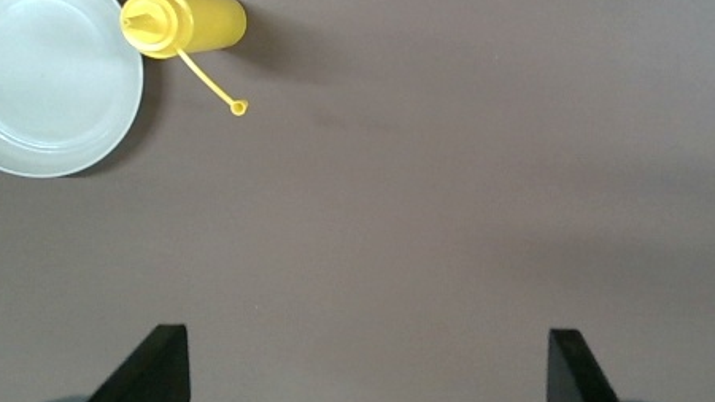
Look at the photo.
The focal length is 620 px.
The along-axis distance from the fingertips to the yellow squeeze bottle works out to 24 cm.
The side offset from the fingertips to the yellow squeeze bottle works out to 14 cm left.
